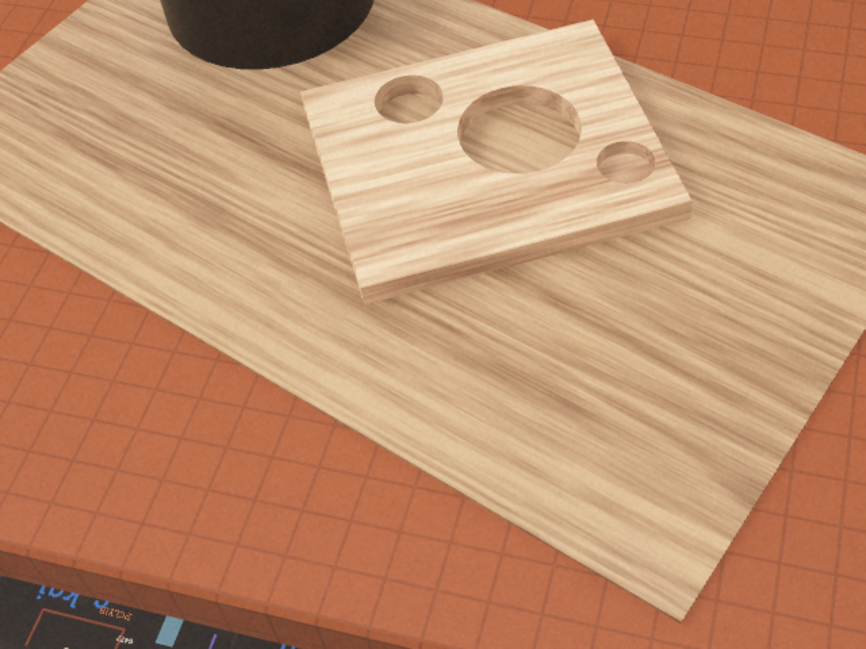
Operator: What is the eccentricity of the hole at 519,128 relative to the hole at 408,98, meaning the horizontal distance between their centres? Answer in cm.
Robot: 5
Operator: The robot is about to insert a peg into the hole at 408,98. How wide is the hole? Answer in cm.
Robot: 3
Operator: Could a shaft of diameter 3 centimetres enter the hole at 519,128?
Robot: Yes.
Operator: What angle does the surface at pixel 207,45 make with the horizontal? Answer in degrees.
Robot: 90
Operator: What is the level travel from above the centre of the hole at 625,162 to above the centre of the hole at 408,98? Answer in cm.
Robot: 9
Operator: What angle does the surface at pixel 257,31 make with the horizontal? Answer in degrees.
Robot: 90
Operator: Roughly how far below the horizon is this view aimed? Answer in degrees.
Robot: 53
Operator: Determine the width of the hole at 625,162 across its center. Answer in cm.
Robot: 2
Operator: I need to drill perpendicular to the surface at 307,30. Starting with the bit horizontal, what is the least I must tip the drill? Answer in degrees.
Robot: 0
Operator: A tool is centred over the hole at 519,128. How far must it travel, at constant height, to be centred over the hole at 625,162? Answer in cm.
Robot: 5
